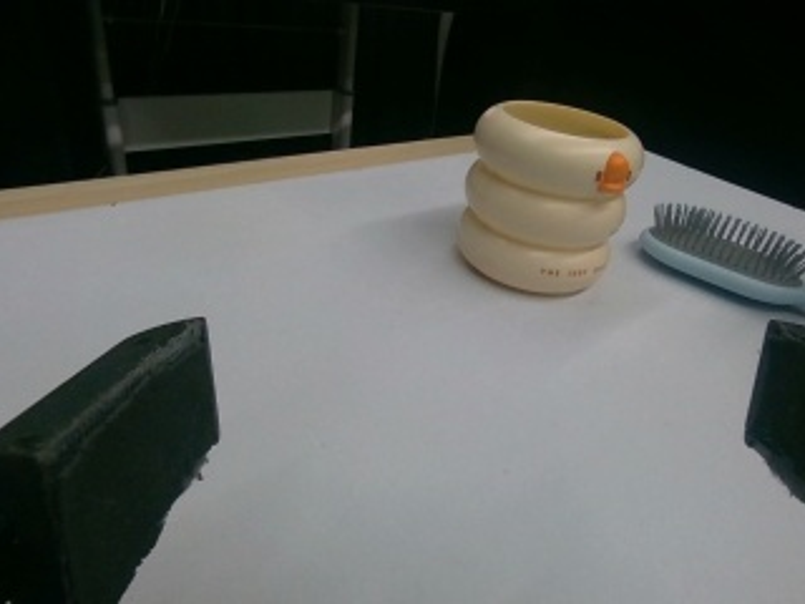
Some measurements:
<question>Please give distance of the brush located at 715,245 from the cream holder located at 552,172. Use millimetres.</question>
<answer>187 mm</answer>
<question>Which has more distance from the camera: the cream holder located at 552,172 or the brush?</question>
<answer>The brush</answer>
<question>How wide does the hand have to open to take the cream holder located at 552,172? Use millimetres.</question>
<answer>99 mm</answer>
